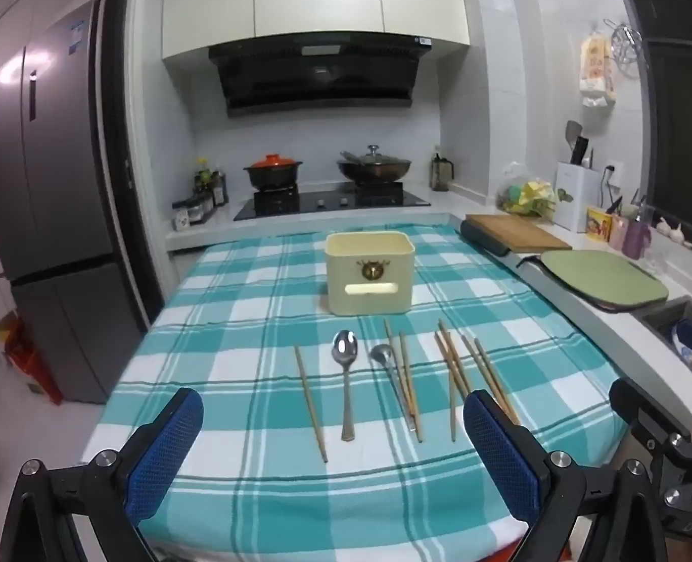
estimated 3D distance, the surface at <555, 403> to the surface at <154, 262>:
1136 mm
range to the surface at <555, 403>:
346 mm
distance from camera to the surface at <154, 262>:
922 mm
the surface at <273, 81> distance to camera:
1135 mm
the surface at <266, 150>/the surface at <153, 237> farther from lens:
The surface at <266, 150>
the surface at <478, 275> observed depth:
719 mm
the surface at <591, 263> depth:
611 mm
